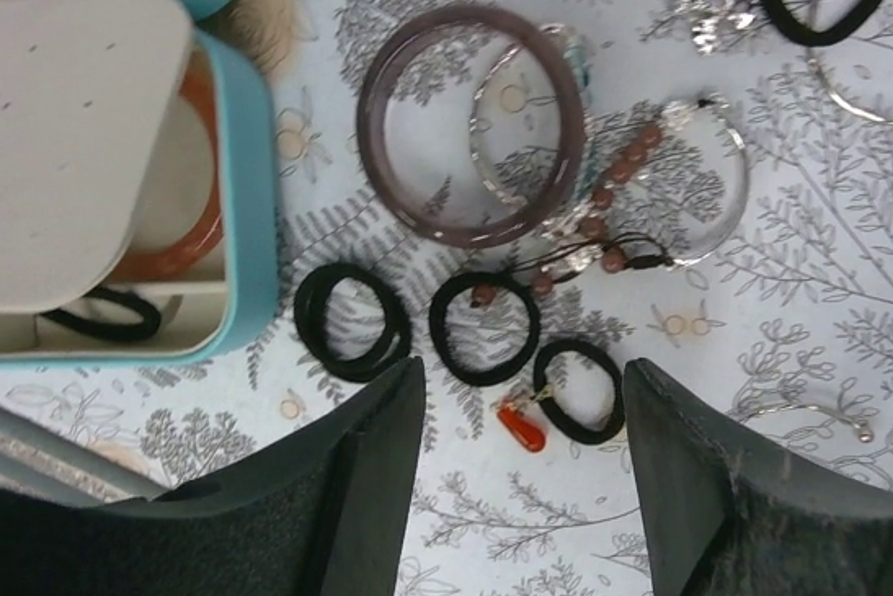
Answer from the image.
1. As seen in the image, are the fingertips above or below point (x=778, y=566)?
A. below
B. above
B
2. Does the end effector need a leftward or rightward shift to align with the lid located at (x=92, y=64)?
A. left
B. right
A
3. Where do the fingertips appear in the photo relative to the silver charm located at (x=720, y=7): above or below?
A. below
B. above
A
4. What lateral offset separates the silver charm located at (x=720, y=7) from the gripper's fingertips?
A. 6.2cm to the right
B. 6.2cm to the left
A
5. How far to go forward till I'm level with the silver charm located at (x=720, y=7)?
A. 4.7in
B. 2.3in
A
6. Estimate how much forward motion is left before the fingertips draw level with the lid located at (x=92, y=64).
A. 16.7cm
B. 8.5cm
B
